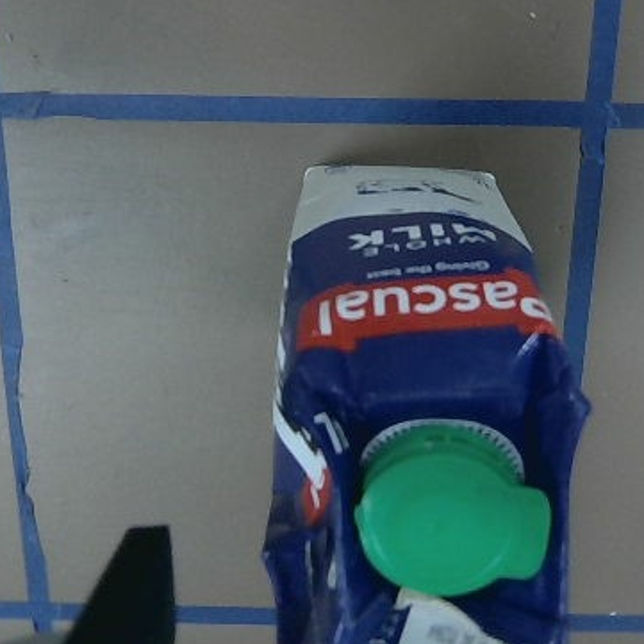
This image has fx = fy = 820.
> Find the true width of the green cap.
~1.4 inches
